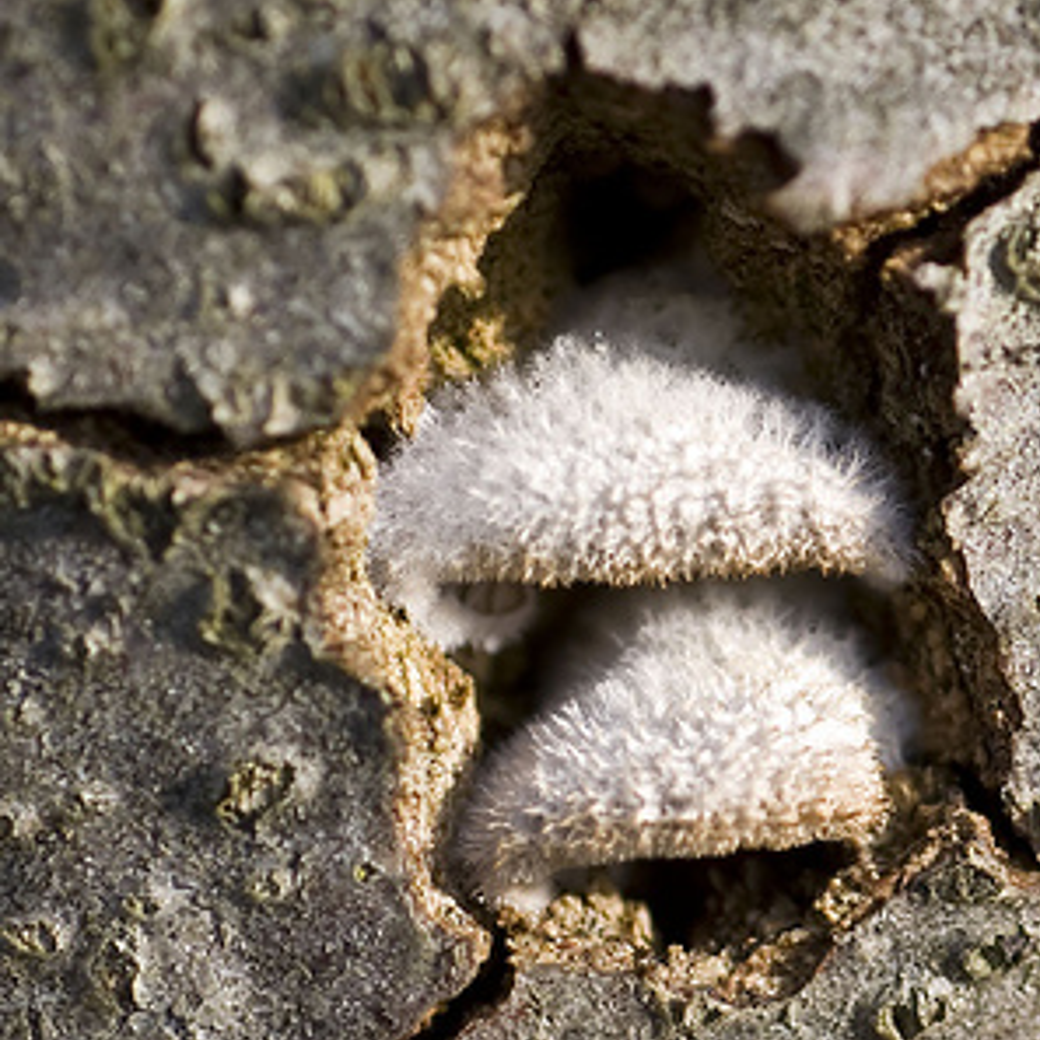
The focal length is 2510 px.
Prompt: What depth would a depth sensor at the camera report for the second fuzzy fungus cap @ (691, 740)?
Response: 7.1cm.

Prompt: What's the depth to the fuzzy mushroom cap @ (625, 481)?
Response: 7.0cm.

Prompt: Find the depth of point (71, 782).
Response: 6.9cm.

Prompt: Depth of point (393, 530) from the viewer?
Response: 7.1cm.

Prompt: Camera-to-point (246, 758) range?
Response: 6.9cm.

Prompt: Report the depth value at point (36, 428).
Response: 6.6cm.

